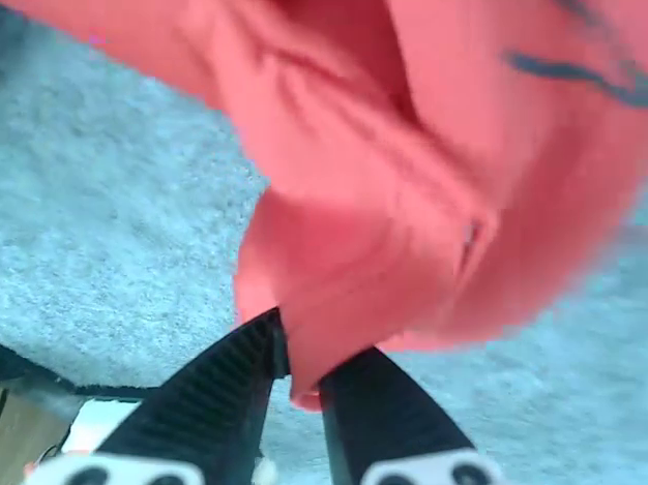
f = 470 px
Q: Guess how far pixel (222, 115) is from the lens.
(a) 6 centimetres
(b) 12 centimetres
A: (b)
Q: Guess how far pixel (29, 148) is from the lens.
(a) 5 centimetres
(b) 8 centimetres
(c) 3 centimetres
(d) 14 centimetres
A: (d)
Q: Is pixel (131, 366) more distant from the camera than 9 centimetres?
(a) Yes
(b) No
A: (a)
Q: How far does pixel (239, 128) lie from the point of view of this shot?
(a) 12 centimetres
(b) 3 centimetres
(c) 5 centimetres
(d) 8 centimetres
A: (a)
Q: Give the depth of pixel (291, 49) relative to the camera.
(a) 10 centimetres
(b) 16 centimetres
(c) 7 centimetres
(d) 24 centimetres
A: (a)
